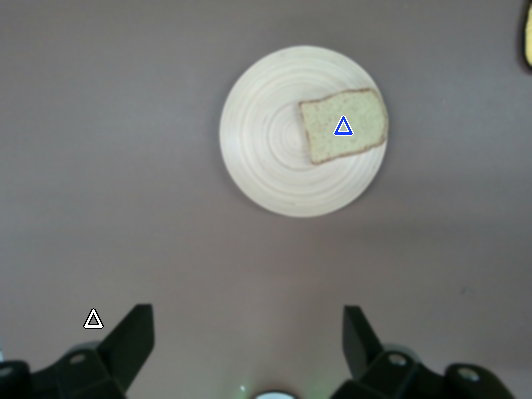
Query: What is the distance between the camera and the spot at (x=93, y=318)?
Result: 72.6 centimetres.
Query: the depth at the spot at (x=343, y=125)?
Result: 57.3 centimetres.
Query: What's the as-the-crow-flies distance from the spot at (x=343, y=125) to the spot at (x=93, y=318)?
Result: 68.3 centimetres.
